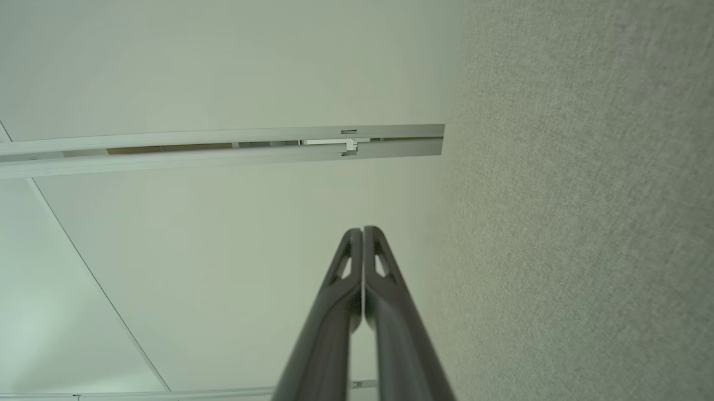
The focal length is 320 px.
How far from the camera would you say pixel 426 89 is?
0.677 meters

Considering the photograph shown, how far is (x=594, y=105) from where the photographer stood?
0.532ft

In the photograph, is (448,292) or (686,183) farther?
(448,292)

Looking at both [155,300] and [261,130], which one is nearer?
[261,130]

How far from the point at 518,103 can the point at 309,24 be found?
1.633ft

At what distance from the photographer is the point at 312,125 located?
699 millimetres

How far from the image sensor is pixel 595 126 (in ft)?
0.532

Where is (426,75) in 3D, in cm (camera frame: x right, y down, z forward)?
(14.5, -25.6, 66.4)

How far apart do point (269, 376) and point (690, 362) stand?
49.82 inches

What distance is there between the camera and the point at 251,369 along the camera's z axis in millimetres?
1114

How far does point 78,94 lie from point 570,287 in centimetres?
86.2

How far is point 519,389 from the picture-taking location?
234mm

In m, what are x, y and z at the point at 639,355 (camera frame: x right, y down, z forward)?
(0.129, 0.071, 0.140)

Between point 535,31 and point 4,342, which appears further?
point 4,342

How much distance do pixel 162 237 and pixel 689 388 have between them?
3.053 ft

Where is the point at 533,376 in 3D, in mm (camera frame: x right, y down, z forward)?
(123, 123, 217)

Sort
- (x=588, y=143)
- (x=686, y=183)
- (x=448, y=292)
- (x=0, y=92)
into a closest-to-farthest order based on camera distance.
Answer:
1. (x=686, y=183)
2. (x=588, y=143)
3. (x=448, y=292)
4. (x=0, y=92)

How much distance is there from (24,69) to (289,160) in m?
0.545

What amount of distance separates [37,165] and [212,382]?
2.956 feet

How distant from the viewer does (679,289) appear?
0.123 m

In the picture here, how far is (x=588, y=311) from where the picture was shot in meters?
0.168

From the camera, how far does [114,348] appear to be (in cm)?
101.1

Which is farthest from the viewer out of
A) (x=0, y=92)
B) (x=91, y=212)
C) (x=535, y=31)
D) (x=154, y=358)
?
(x=154, y=358)
